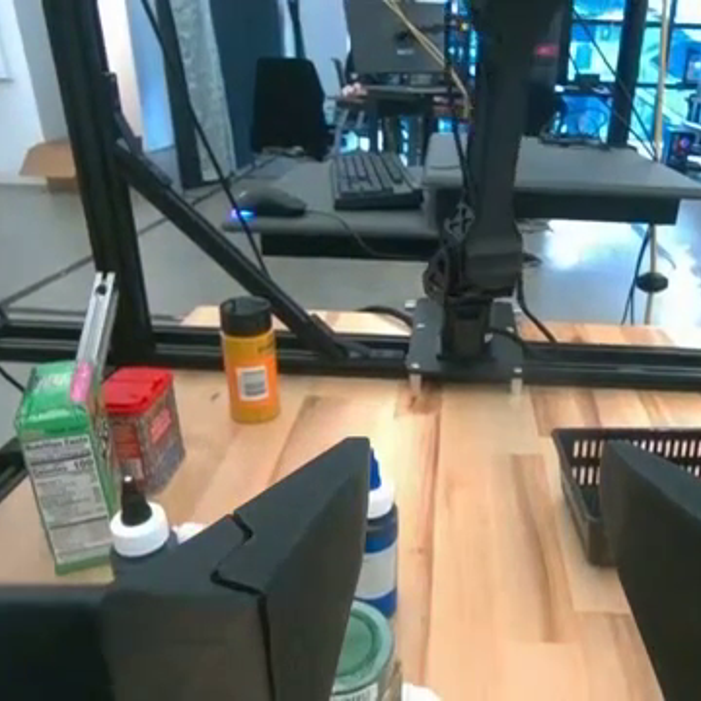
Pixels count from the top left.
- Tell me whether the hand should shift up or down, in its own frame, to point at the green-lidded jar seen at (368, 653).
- Go down.
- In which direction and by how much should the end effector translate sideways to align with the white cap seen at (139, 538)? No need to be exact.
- Should be 17 cm left.
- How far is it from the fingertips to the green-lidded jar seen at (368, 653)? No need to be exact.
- 17 cm in a straight line.
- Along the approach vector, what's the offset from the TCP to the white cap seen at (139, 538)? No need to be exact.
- About 17 cm, forward only.
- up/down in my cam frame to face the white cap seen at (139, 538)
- It's down.
